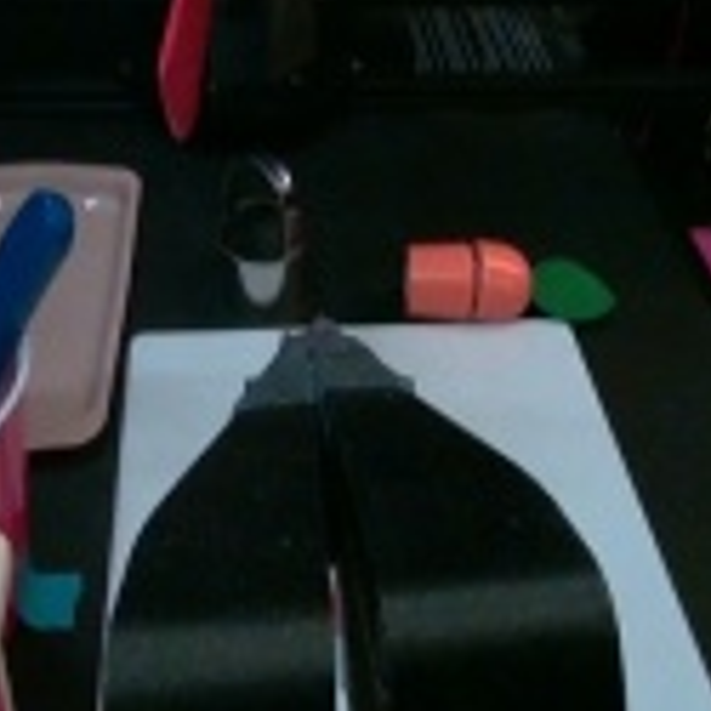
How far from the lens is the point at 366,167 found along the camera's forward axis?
601 mm

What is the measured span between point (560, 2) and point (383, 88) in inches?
7.73

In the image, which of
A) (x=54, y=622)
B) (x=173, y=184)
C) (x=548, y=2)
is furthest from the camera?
(x=548, y=2)

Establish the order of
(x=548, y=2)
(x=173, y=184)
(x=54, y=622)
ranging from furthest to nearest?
(x=548, y=2)
(x=173, y=184)
(x=54, y=622)

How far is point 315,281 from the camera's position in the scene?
20.82 inches

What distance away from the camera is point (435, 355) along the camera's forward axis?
0.493 m

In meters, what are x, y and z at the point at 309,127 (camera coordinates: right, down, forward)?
(-0.034, -0.125, 0.635)

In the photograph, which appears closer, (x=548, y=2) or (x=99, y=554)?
(x=99, y=554)

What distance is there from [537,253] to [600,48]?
0.761 feet

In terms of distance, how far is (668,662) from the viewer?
0.391 m

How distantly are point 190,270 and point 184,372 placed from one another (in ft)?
0.240

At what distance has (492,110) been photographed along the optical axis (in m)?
0.654

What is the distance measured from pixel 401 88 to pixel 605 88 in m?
0.156

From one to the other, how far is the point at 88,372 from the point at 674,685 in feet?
0.993

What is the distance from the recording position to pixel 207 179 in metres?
0.590

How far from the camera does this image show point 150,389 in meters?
0.464

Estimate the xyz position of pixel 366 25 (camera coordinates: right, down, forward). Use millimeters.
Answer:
(9, -205, 713)

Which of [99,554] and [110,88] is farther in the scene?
[110,88]

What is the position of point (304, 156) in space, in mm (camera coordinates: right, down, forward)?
(-36, -105, 607)

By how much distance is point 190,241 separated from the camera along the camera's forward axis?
54.7 centimetres

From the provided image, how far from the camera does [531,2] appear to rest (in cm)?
75.2

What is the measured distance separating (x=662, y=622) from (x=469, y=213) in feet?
0.802
